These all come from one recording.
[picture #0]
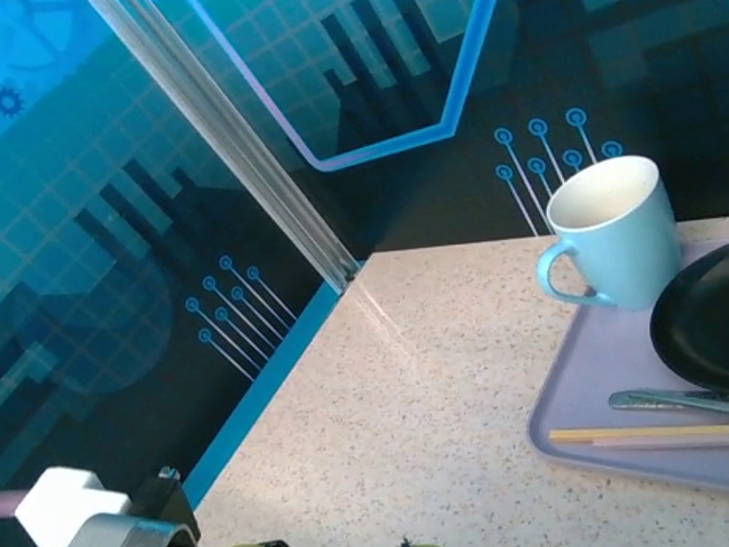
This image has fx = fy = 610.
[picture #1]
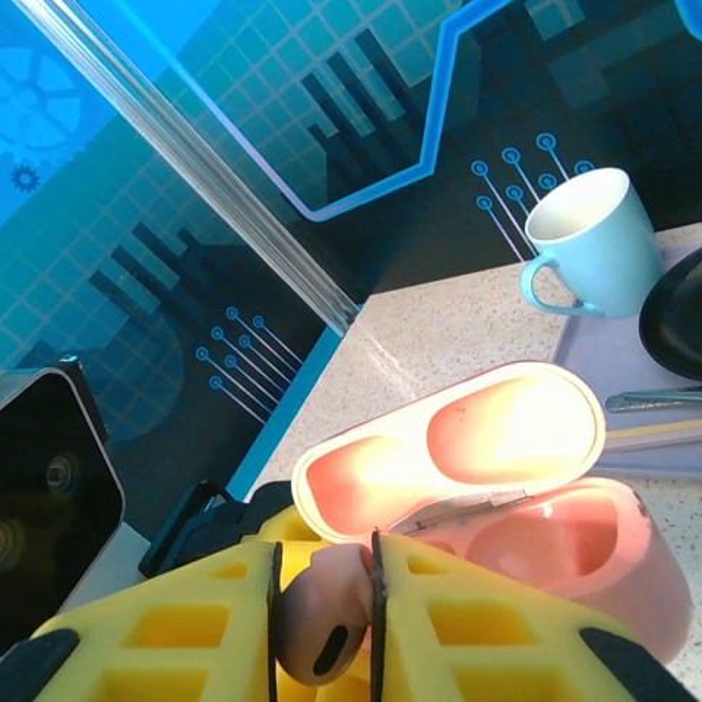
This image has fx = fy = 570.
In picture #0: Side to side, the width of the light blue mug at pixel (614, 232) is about ten centimetres.
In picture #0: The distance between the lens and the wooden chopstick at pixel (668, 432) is forty-one centimetres.
